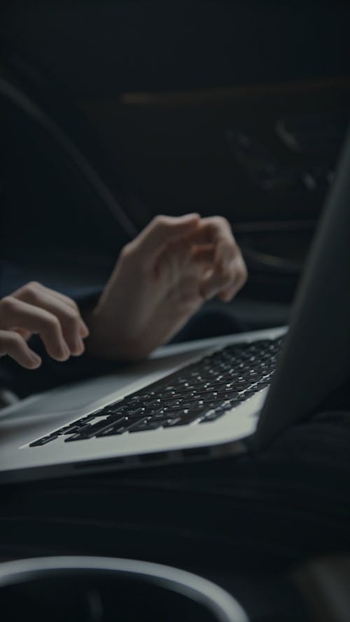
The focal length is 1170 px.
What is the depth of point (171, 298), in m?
1.119
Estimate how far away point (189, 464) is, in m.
0.596
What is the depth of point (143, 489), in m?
0.598
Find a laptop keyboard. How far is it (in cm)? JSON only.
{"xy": [183, 394], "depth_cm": 76.6}
